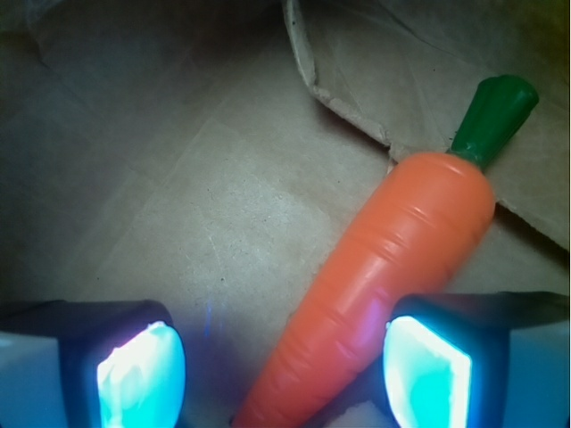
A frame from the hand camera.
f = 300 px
Operator: Roughly how much farther back than the spot at pixel (562, 259) is the spot at pixel (374, 28) (mm)?
Robot: 23 millimetres
Operator: distance from the spot at pixel (277, 176) to the spot at pixel (482, 207) (mm)?
Robot: 56 millimetres
Operator: Identify the one closer to the camera: the spot at pixel (482, 207) or the spot at pixel (169, 170).
Robot: The spot at pixel (482, 207)
Operator: distance camera the spot at pixel (122, 78)
In mm, please.
Robot: 91 millimetres
